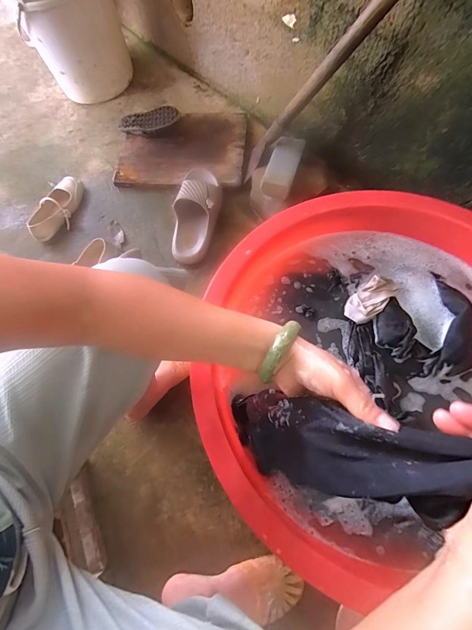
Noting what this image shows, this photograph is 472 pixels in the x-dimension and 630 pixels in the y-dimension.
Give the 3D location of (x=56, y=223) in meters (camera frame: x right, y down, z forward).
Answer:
(-0.475, -0.245, 0.808)

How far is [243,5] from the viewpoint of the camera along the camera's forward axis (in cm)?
72.5

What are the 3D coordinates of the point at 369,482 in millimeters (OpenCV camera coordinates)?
(106, 132, 283)

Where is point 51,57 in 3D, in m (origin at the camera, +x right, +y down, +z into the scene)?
(-0.507, -0.710, 0.799)

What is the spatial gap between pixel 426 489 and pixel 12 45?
1.528 meters

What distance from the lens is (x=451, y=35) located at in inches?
20.26

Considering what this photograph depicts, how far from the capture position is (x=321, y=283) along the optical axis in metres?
0.694

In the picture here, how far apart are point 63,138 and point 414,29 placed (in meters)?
0.917

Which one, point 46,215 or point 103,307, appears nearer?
point 103,307

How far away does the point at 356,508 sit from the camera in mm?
562

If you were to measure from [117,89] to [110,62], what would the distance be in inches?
3.09

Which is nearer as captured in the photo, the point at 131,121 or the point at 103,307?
the point at 103,307

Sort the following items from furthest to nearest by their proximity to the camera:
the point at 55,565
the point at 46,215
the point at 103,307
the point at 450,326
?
the point at 46,215, the point at 450,326, the point at 55,565, the point at 103,307

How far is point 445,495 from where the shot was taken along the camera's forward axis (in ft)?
0.815

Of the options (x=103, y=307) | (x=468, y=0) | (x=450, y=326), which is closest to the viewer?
(x=103, y=307)

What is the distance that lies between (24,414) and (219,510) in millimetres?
439

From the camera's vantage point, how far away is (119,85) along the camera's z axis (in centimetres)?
92.8

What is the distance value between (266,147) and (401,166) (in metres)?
0.317

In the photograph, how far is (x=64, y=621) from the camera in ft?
1.078

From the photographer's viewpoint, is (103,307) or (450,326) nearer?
(103,307)

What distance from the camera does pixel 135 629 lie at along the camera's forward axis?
323mm

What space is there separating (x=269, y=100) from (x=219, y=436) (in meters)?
0.881

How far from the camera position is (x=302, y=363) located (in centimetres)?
32.4
